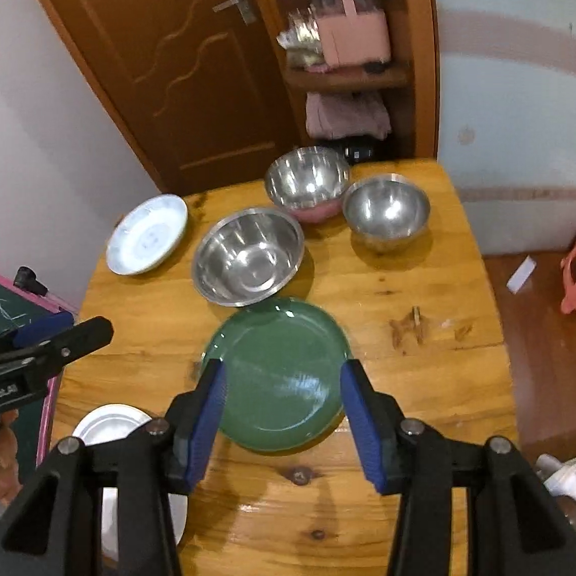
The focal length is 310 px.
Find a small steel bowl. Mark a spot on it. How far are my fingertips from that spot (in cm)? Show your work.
Where the fingertips would meet: pixel (285, 371), depth ≈ 12.9 cm
Small steel bowl: pixel (252, 251), depth ≈ 43.4 cm
Ahead = object depth − fingertip depth = 43.4 − 12.9 = 30.5 cm
Right of the fingertips ≈ -4.4 cm
Down from the fingertips ≈ -8.5 cm
Straight-line distance = √(ahead² + right² + down²) = √(30.5² + (-4.4)² + (-8.5)²) = 32.0 cm
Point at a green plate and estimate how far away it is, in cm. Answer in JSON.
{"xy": [283, 352], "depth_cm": 34.9}
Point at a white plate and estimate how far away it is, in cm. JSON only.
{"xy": [151, 231], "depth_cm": 53.8}
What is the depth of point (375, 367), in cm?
31.9
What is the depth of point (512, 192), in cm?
75.0
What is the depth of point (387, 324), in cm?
34.0
